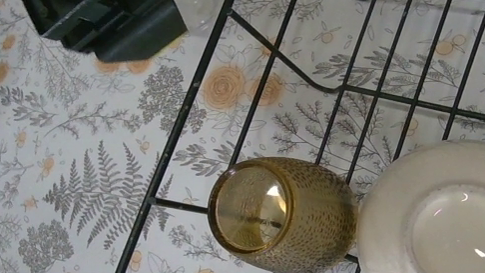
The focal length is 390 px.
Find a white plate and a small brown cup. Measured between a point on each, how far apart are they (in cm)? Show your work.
White plate: at (465, 223), depth ~ 16.6 cm
Small brown cup: at (285, 230), depth ~ 18.3 cm
Gap across the image ~ 7.7 cm
Depth gap = 18.3 - 16.6 = 1.7 cm
Straight-line distance = sqrt(gap across the image**2 + depth gap**2) = sqrt(7.7**2 + 1.7**2) = 7.9 cm
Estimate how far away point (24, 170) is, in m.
0.41
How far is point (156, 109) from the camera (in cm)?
36.4
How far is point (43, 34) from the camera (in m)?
0.20
